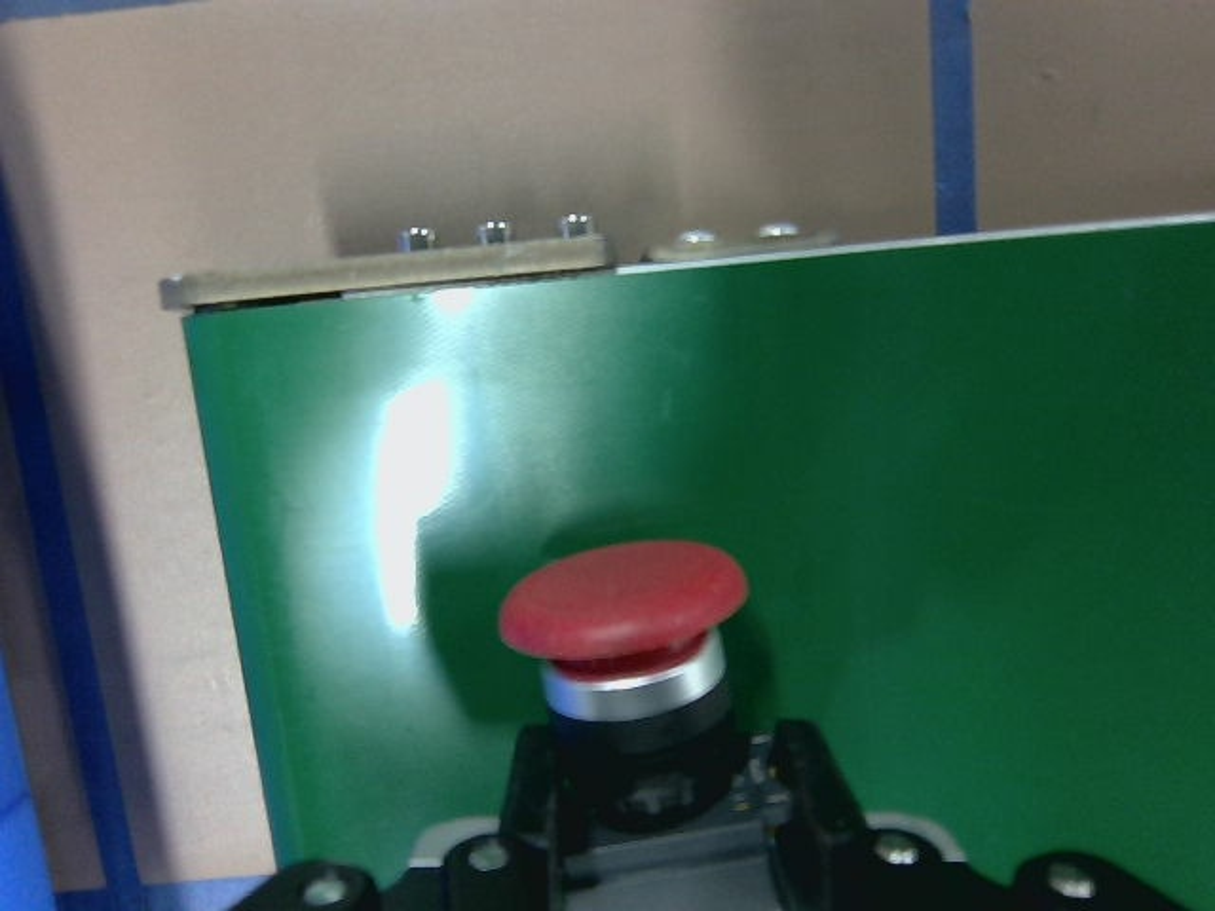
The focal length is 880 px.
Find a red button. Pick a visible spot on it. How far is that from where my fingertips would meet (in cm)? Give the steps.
Where the fingertips would meet: at (680, 774), depth ≈ 16.0 cm
Red button: at (648, 596), depth ≈ 13.7 cm
Forward = object depth - fingertip depth = 13.7 - 16.0 = -2.3 cm
Right of the fingertips ≈ -0.7 cm
Down from the fingertips ≈ -3.6 cm
Straight-line distance = √(forward² + right² + down²) = √((-2.3)² + (-0.7)² + (-3.6)²) = 4.3 cm
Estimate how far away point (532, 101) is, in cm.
21.4
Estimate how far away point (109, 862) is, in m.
0.248
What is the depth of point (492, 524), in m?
0.161
